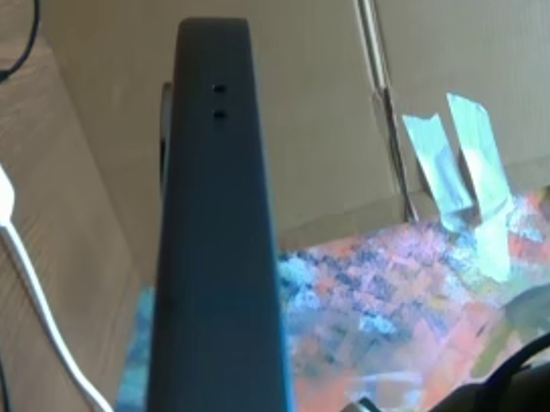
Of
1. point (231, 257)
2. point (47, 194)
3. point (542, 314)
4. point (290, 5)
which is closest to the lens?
point (231, 257)

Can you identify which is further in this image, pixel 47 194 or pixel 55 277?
pixel 47 194

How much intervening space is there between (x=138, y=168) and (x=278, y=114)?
225 mm

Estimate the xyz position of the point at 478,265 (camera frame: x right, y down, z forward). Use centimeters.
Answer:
(32.7, 9.8, 110.3)

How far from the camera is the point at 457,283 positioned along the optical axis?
43.88 inches

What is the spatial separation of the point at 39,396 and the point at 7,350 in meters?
0.064

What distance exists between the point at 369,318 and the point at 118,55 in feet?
1.943

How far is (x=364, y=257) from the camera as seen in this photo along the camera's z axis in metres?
1.083

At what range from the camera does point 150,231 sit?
3.372 ft

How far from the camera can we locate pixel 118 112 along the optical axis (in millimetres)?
952

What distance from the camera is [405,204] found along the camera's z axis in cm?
105.1

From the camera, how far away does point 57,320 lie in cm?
66.9

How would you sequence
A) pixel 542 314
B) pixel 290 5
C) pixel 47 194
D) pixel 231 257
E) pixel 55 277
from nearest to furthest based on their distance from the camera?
pixel 231 257 < pixel 55 277 < pixel 47 194 < pixel 290 5 < pixel 542 314

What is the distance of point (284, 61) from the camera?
0.946 m

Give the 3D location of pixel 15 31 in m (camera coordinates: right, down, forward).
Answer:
(-0.317, -0.212, 0.777)

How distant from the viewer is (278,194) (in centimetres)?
102.5

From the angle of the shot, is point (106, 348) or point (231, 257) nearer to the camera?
point (231, 257)

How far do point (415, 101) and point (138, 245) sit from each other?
0.476 metres

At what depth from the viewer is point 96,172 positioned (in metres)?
0.951

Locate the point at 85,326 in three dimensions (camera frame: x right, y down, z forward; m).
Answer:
(-0.221, 0.140, 0.745)

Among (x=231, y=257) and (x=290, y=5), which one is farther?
(x=290, y=5)

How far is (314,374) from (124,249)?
1.376ft

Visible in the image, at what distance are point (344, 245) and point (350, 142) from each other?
17.3 cm
